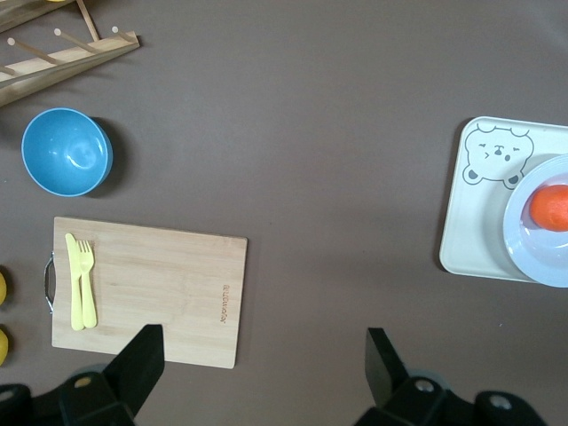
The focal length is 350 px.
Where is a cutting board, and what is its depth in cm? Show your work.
Pixel: (176, 280)
Opposite edges: (56, 282), (241, 303)
Size in the image = sqrt((241 - 56)^2 + (303 - 282)^2) = 186 px
Real size ≈ 32.7 cm
Distance = focal length * real size / size in the image = 350 * 32.7 / 186 = 61.5 cm
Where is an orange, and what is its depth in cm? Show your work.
Pixel: (548, 203)
Opposite edges: (548, 186), (548, 229)
Size in the image = 229 - 186 = 43 px
Real size ≈ 6.8 cm
Distance = focal length * real size / size in the image = 350 * 6.8 / 43 = 55.3 cm
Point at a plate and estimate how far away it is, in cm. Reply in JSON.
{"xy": [537, 250], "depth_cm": 58.8}
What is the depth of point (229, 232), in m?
0.592
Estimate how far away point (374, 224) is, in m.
0.589
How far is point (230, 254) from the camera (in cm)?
58.4
